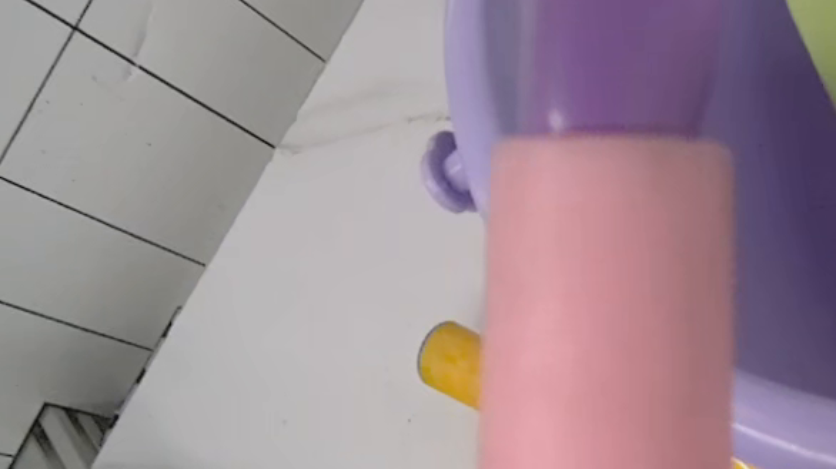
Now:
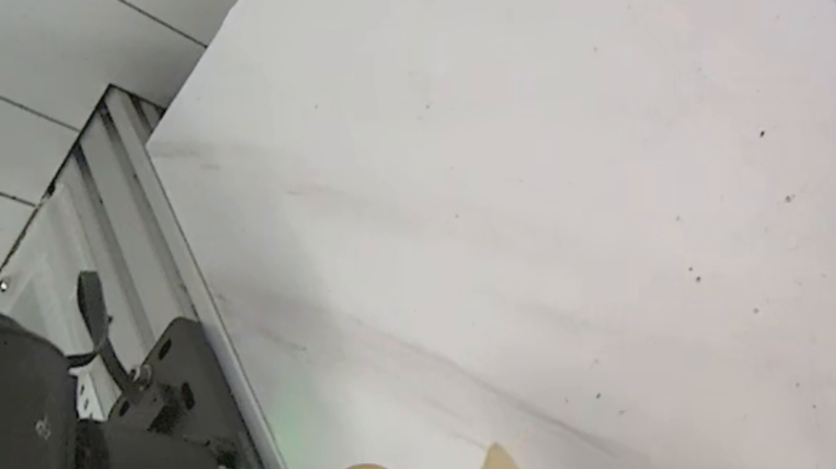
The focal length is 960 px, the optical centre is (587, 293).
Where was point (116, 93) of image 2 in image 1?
[52, 411]
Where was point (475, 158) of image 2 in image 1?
out of view
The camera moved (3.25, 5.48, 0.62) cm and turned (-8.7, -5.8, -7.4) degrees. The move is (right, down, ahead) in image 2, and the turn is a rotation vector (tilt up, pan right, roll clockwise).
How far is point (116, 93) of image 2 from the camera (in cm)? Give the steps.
Same point in image 1: (52, 411)
Lens distortion: small, but non-square pixels can throw off triangulation
Estimated depth ≈ 58.5 cm
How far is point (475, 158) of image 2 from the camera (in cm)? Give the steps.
Same point in image 1: out of view, so can't triangulate
Estimated depth ≈ 38.4 cm
